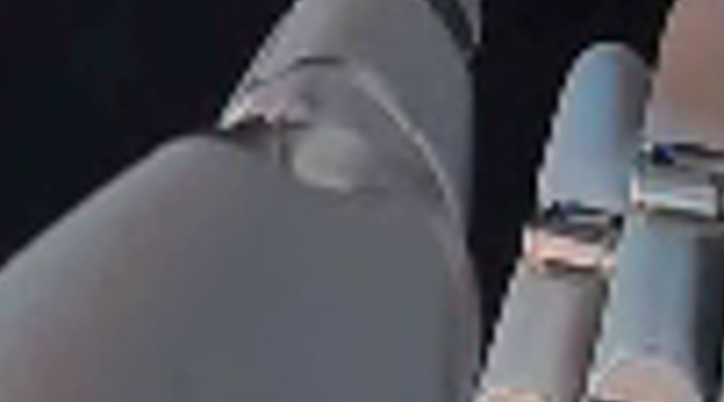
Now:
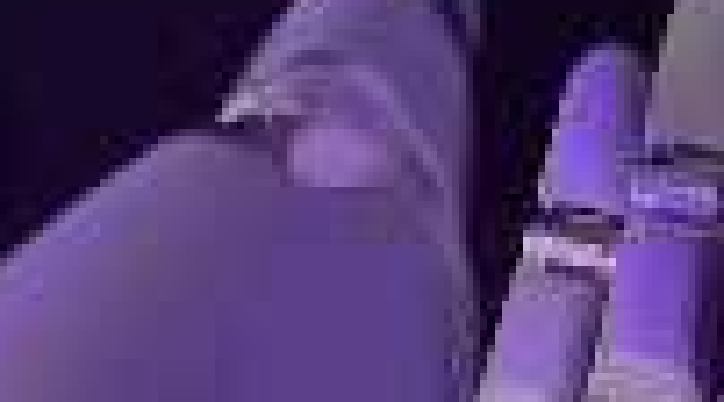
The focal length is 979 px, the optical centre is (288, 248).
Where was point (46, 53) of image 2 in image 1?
[83, 15]
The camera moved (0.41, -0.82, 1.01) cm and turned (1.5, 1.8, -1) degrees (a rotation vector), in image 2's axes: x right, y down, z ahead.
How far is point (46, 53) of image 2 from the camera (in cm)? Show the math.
In image 1: (83, 15)
Lens distortion: too large to triangulate
Depth by eye: about 68.0 cm
